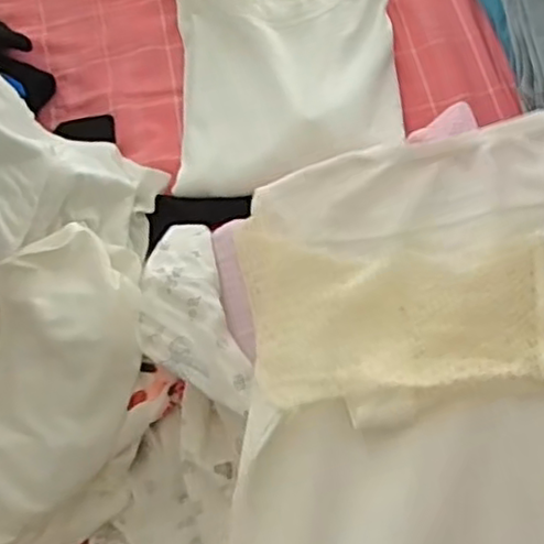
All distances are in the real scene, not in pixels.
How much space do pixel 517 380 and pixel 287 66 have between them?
435mm

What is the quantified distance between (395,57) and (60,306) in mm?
467

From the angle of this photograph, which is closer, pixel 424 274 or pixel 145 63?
pixel 424 274

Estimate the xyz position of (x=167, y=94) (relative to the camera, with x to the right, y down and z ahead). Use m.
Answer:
(-0.122, -0.215, 0.872)

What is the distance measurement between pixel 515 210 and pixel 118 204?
415mm

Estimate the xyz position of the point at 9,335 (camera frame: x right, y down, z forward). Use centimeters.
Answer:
(-23.2, 5.5, 69.3)

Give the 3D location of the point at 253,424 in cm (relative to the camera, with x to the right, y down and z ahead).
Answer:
(-1.2, 12.0, 59.0)

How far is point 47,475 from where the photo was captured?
66.8 centimetres

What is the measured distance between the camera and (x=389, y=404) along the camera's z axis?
1.897 ft

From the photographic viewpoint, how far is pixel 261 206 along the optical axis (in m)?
0.681

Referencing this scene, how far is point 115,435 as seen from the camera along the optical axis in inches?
26.04

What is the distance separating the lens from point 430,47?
0.824 metres

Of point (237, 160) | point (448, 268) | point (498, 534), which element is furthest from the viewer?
point (237, 160)

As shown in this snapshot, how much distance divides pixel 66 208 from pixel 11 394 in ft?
0.614

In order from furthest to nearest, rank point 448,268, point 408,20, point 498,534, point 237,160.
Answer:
point 408,20
point 237,160
point 448,268
point 498,534

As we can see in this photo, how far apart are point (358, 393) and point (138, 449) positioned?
22.4 cm

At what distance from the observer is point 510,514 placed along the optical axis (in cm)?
53.1

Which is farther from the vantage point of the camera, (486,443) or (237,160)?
(237,160)

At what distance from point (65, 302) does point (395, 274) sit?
0.981 feet

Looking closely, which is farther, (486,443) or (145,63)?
(145,63)

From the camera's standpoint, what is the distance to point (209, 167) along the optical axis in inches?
30.77

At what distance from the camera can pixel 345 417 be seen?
0.584m

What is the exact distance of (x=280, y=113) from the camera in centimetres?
76.4
